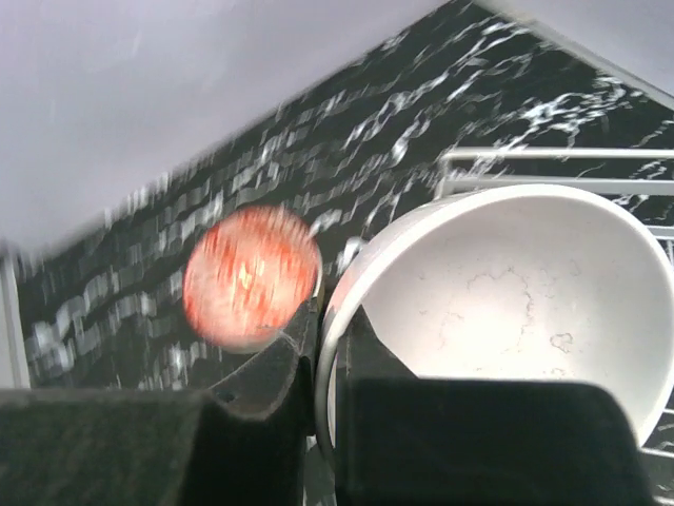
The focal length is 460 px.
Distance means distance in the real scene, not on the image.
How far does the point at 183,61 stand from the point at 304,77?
0.157m

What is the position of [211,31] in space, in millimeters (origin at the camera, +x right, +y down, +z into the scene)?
(-144, -255, 531)

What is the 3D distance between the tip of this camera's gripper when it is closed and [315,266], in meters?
0.234

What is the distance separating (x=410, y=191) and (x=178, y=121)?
31.4cm

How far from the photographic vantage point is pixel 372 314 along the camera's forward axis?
149 millimetres

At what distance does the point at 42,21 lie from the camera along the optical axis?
0.455 metres

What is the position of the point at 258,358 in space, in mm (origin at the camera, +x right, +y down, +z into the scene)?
(-16, 22, 97)

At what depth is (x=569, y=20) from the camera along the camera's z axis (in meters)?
0.532

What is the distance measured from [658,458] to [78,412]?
38.3 centimetres

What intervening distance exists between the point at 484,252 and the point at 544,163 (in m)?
0.349

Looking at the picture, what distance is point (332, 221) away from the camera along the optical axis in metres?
0.490

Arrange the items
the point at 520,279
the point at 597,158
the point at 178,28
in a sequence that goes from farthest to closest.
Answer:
1. the point at 178,28
2. the point at 597,158
3. the point at 520,279

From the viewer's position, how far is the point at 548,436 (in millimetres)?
31

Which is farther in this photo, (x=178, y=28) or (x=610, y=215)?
(x=178, y=28)

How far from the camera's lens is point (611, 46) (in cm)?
49.5

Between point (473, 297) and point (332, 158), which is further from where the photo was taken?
point (332, 158)

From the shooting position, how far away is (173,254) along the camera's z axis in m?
0.532

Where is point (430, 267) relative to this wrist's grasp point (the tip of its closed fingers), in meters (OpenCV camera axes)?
(0.033, -0.014, 0.003)

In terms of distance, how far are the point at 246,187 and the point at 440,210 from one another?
46.6 cm

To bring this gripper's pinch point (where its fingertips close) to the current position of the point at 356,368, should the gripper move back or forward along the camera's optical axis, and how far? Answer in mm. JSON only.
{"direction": "back", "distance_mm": 62}

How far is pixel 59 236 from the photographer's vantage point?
0.609m

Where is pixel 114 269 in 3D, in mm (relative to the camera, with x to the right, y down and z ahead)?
(-263, 20, 548)

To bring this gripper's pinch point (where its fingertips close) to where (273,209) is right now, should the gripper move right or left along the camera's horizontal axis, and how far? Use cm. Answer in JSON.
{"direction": "left", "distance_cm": 7.0}

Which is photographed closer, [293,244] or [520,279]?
[520,279]

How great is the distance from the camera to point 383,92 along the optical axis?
0.571 m

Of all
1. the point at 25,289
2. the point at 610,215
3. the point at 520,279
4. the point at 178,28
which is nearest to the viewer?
the point at 610,215

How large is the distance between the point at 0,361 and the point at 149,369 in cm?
20.6
